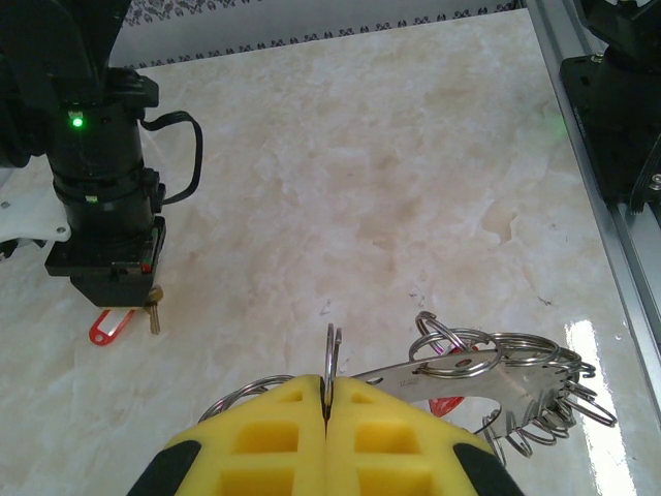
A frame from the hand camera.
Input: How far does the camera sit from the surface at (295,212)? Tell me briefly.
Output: It's 0.404 m away.
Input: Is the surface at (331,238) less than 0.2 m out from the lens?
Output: no
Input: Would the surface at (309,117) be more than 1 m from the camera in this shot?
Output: no
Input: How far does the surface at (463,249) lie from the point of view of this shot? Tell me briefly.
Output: About 0.337 m from the camera.
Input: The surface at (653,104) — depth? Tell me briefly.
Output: The surface at (653,104) sits about 0.332 m away.
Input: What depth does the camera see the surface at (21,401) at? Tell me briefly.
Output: Maybe 0.349 m.
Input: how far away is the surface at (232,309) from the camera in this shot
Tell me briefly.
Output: Maybe 0.355 m.
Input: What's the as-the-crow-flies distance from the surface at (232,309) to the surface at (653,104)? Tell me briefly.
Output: The distance is about 0.392 m.
